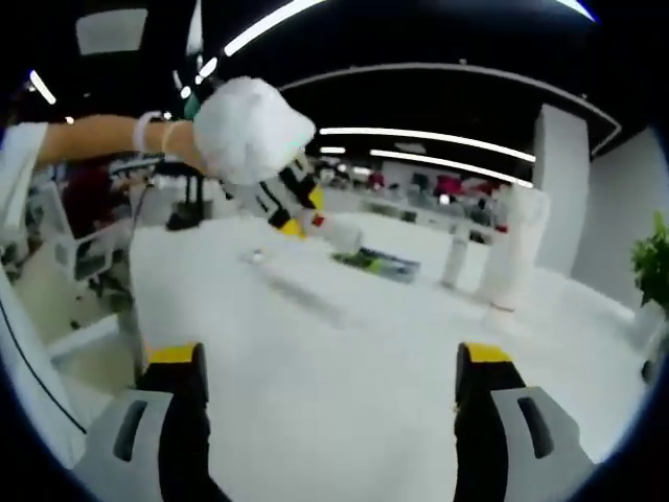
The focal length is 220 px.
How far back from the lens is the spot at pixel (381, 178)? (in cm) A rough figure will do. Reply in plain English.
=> It's about 464 cm away.
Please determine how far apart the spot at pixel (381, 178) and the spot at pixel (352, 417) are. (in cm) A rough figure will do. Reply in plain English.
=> Roughly 494 cm in a straight line.
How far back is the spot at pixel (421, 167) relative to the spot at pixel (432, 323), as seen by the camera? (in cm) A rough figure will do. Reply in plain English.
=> I'd say 404 cm.
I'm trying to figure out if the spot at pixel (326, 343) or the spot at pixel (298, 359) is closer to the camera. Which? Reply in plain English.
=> The nearer one is the spot at pixel (298, 359).
